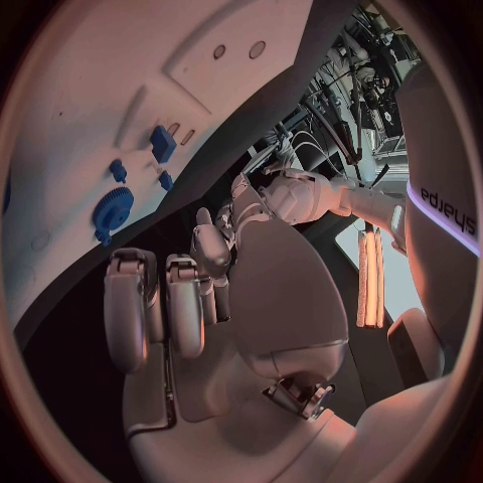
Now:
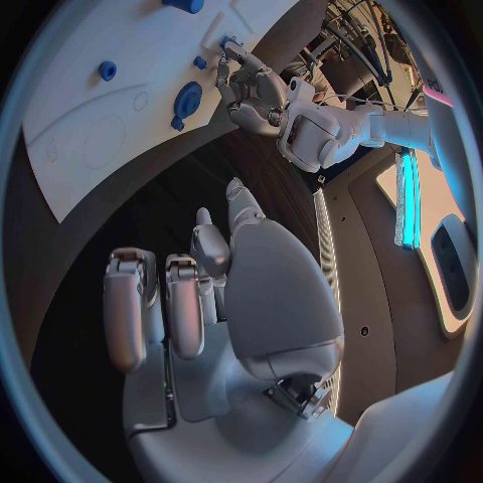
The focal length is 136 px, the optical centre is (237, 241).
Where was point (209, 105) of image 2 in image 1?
[153, 197]
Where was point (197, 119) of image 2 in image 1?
[138, 213]
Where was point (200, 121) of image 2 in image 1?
[143, 212]
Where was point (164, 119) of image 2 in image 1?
[84, 235]
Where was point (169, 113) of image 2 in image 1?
[90, 227]
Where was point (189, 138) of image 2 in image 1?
[133, 225]
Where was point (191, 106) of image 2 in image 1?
[116, 221]
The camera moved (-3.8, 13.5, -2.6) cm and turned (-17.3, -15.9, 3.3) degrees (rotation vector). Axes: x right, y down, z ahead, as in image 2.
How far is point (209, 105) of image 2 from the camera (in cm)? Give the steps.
In image 1: (153, 197)
Lens distortion: too large to triangulate
Depth: about 26.8 cm
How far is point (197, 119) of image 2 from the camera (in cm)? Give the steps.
In image 1: (138, 213)
Lens distortion: too large to triangulate
Depth: about 27.8 cm
